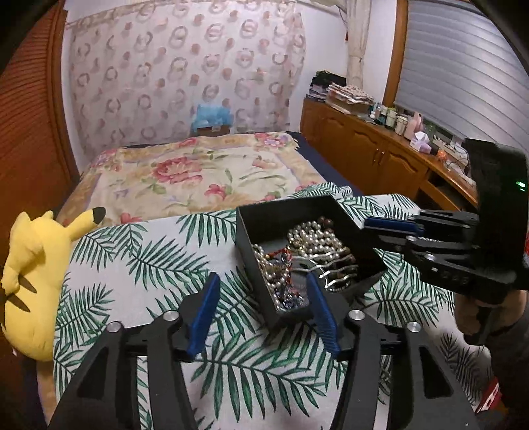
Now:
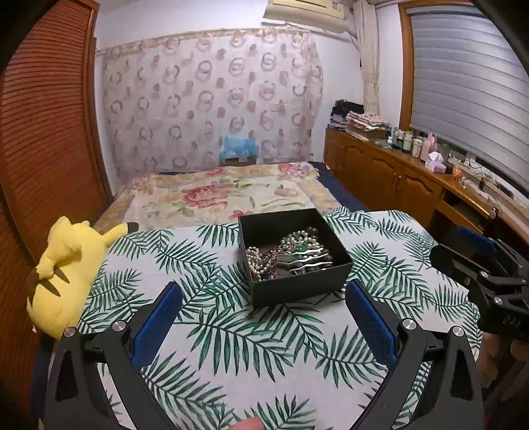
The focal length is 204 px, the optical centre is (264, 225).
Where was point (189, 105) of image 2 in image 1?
[160, 73]
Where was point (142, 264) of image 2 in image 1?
[112, 276]
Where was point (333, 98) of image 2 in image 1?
[314, 68]
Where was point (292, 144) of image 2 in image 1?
[268, 113]
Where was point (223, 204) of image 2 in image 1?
[197, 178]
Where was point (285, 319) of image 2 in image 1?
[308, 340]
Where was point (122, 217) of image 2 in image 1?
[88, 200]
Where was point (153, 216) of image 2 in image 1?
[122, 196]
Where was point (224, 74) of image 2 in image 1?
[200, 40]
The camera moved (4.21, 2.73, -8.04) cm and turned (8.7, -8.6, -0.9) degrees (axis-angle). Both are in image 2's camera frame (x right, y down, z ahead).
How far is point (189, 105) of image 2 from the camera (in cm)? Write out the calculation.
Match in image 1: (160, 73)
Lens distortion: too large to triangulate
Depth: about 162.9 cm
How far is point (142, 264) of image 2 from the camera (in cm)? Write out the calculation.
Match in image 1: (112, 276)
Lens distortion: too large to triangulate
Depth: about 29.0 cm
